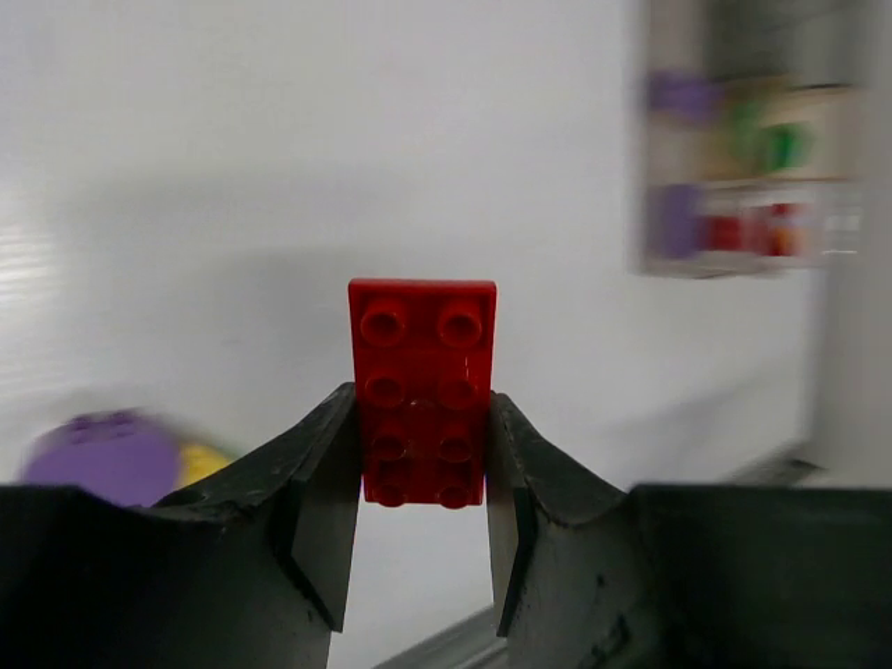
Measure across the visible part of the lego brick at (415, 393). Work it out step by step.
Actual span ≈ 3.1 cm
Edges: (357, 392), (488, 395)
Apparent span = √((488 − 357)² + (395 − 392)²) = 131 px
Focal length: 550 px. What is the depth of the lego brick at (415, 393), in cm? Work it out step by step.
Distance from the camera = focal length × actual span / apparent span = 550 × 3.1 / 131 = 13.0 cm
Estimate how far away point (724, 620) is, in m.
0.029
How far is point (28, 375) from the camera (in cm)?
25.0
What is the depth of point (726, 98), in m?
0.461
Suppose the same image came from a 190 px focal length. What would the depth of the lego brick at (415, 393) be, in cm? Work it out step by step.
Distance from the camera = focal length × actual span / apparent span = 190 × 3.1 / 131 = 4.5 cm
